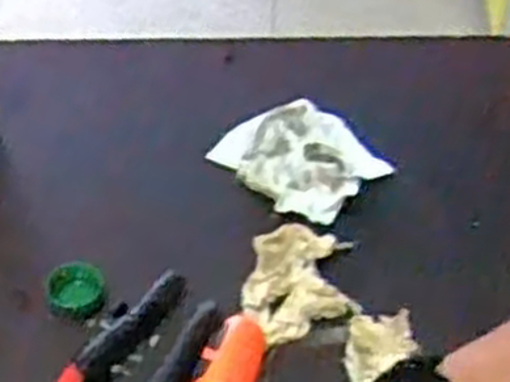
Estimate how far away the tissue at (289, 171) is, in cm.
61.3
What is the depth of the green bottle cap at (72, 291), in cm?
56.2
